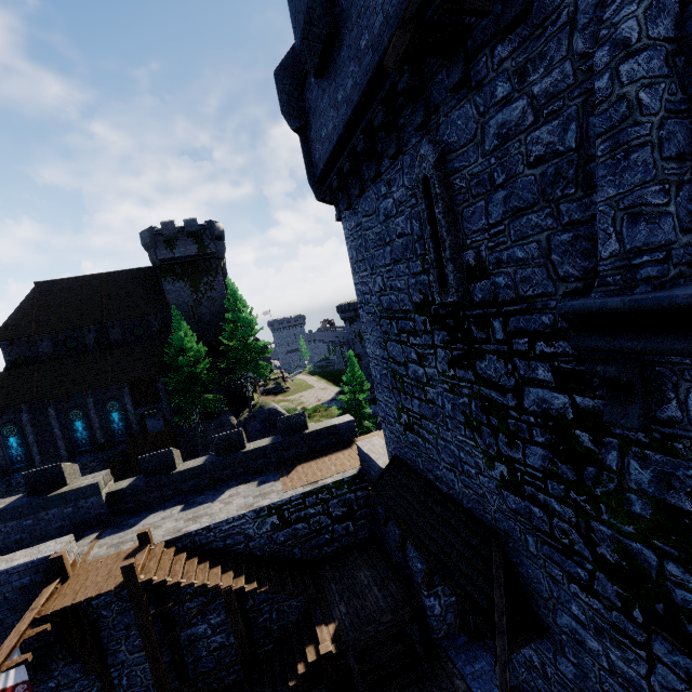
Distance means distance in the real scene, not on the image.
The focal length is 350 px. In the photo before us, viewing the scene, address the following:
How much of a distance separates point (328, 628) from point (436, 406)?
26.8ft

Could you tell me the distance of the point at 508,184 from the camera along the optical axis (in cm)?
444

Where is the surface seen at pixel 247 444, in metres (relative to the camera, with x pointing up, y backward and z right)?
(-4.73, -16.53, -4.73)

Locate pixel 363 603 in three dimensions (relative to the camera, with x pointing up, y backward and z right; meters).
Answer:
(-8.22, -11.03, 0.57)

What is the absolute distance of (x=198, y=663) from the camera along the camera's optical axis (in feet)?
40.0

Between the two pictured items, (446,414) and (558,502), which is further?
(446,414)

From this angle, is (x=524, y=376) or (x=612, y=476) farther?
(x=524, y=376)

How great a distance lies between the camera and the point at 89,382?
105 ft

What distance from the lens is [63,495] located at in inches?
530

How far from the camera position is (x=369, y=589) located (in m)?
11.5

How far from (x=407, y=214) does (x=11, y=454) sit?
4066 centimetres

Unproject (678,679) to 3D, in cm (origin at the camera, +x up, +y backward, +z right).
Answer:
(-365, -378, 364)

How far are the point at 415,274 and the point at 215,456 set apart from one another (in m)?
13.1

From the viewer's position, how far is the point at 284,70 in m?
10.1

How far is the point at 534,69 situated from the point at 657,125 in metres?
1.59

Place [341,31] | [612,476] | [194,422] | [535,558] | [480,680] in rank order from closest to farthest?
[612,476]
[535,558]
[341,31]
[480,680]
[194,422]

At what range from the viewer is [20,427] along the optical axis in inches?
1201

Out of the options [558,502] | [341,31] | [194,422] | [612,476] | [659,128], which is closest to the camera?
[659,128]

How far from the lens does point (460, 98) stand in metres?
4.90

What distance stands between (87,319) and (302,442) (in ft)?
99.4

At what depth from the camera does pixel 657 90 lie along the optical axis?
2865 mm

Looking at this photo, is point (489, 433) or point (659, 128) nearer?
point (659, 128)

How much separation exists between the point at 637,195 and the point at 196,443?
3765 centimetres
